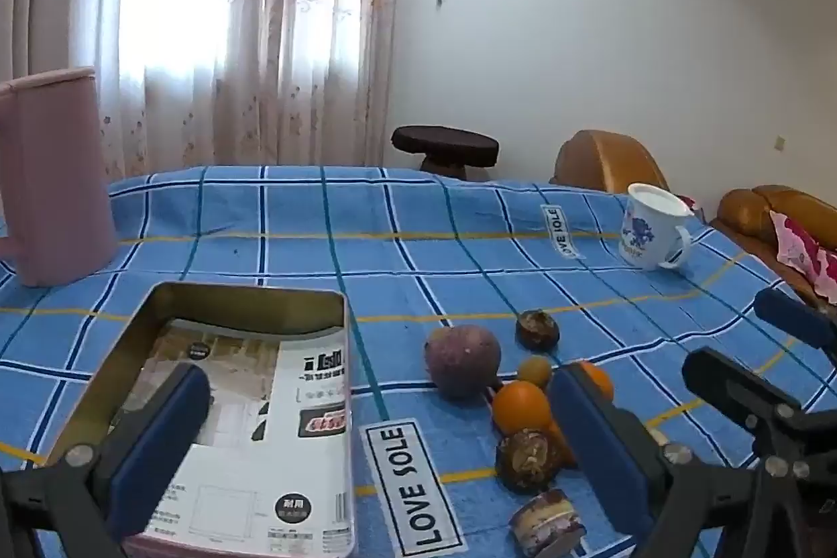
| grip width for the large purple round fruit | 4.9 centimetres |
| viewer distance to the large purple round fruit | 25.2 centimetres |
| sensor-to-pink jug distance | 27.7 centimetres |
